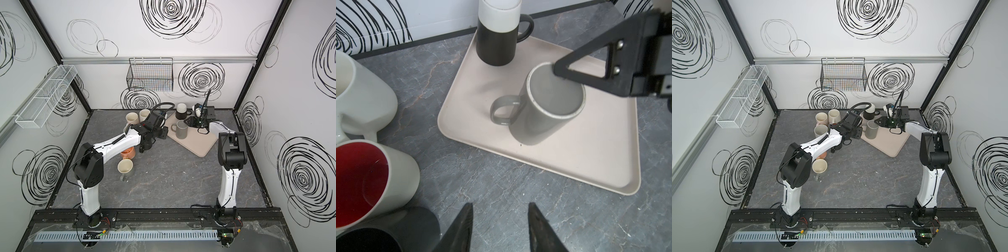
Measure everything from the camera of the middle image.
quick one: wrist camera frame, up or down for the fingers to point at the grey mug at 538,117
Up
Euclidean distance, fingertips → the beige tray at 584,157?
About 237 mm
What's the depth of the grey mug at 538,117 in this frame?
About 172 mm
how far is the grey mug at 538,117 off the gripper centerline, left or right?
Right 48 mm
